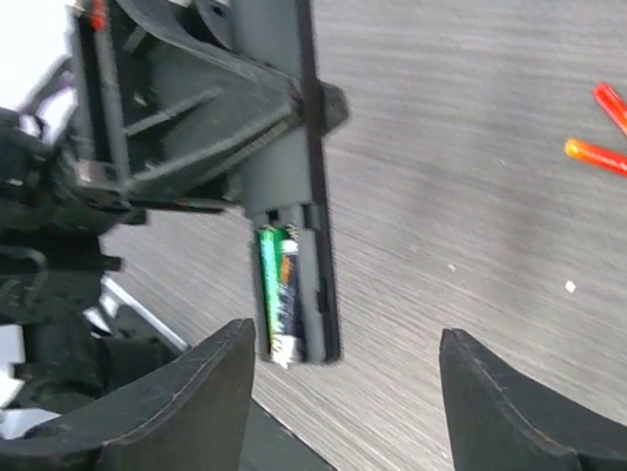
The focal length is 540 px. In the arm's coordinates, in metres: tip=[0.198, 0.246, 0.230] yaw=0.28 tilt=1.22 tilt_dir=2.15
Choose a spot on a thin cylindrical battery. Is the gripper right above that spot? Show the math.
Thin cylindrical battery: at (288, 346)
Going straight down, the gripper lands at: (580, 375)
Error right in the image ≈ -0.037 m
Error up in the image ≈ 0.001 m
Image right, in the arm's axes = (cos(yaw), sin(yaw)) = (cos(0.28), sin(0.28)) = (0.961, 0.276)
Image up, in the arm's axes = (-sin(yaw), cos(yaw)) = (-0.276, 0.961)
Move = error right * image right + error up * image up = -0.037 * (0.961, 0.276) + 0.001 * (-0.276, 0.961) = (-0.036, -0.009) m
Target = tip + move = (0.198, 0.246) + (-0.036, -0.009) = (0.162, 0.237) m
Length of the move = sqrt((-0.036)^2 + (-0.009)^2) = 0.037 m
Lined up (within 0.02 m)? 0.037 >= 0.02, so no
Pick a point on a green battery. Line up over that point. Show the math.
Green battery: at (272, 236)
Going straight down, the gripper lands at: (580, 375)
Error right in the image ≈ -0.042 m
Error up in the image ≈ 0.040 m
Image right, in the arm's axes = (cos(yaw), sin(yaw)) = (cos(0.28), sin(0.28)) = (0.961, 0.276)
Image up, in the arm's axes = (-sin(yaw), cos(yaw)) = (-0.276, 0.961)
Move = error right * image right + error up * image up = -0.042 * (0.961, 0.276) + 0.040 * (-0.276, 0.961) = (-0.051, 0.027) m
Target = tip + move = (0.198, 0.246) + (-0.051, 0.027) = (0.147, 0.273) m
Length of the move = sqrt((-0.051)^2 + 0.027^2) = 0.058 m
Already lined up (within 0.02 m)? 0.058 >= 0.02, so no
